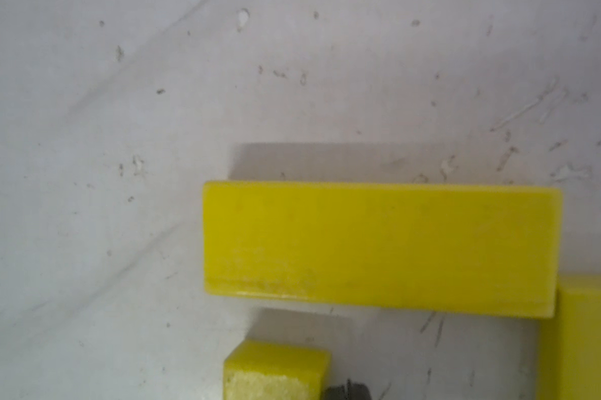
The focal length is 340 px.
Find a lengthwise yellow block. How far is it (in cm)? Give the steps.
Pixel: (411, 246)
Opposite edges: (204, 234), (557, 253)
Size in pixels = √((557 − 204)² + (253 − 234)²) = 354 px
True size ≈ 8.8 cm
Depth = focal length × true size / size in pixels = 340 × 8.8 / 354 = 8.5 cm
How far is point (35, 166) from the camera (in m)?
0.116
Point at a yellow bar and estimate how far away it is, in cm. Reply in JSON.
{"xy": [272, 375], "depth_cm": 9.4}
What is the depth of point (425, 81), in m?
0.095
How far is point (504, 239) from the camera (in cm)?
8.0
